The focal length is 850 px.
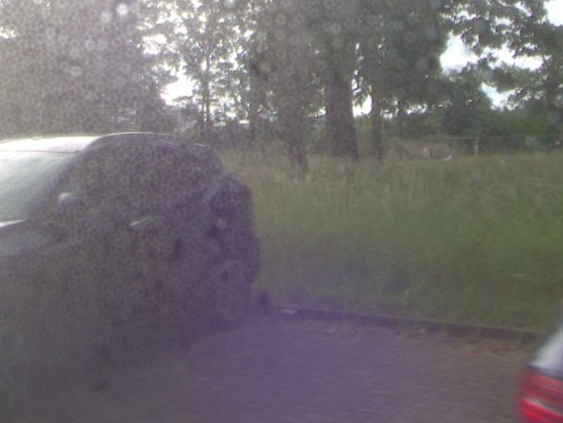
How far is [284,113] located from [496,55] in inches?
373

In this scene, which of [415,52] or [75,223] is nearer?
[75,223]

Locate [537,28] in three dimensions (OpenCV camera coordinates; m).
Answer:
(8.20, -5.73, 28.05)

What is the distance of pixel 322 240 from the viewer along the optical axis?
8.65 m

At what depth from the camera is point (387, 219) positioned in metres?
8.56

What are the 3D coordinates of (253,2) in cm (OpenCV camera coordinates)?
(-83, -562, 2338)

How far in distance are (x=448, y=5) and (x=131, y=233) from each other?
81.7ft

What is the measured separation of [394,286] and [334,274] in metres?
0.58

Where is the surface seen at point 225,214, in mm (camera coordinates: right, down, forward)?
(-465, 20, 6827)

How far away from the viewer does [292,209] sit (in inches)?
375

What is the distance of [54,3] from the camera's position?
64494 millimetres

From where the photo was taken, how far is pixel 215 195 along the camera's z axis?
677cm

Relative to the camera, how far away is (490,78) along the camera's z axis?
99.0 ft

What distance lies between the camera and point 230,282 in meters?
6.93

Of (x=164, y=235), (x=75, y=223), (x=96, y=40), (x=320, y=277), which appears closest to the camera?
(x=75, y=223)

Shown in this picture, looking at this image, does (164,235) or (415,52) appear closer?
(164,235)

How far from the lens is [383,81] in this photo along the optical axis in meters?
32.0

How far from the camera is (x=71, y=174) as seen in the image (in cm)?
537

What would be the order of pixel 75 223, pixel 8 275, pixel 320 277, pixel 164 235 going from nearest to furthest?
pixel 8 275 < pixel 75 223 < pixel 164 235 < pixel 320 277

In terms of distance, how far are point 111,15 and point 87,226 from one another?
2191 inches

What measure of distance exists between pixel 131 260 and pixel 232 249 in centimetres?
178

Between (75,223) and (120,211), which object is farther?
(120,211)

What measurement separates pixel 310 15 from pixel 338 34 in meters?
3.10
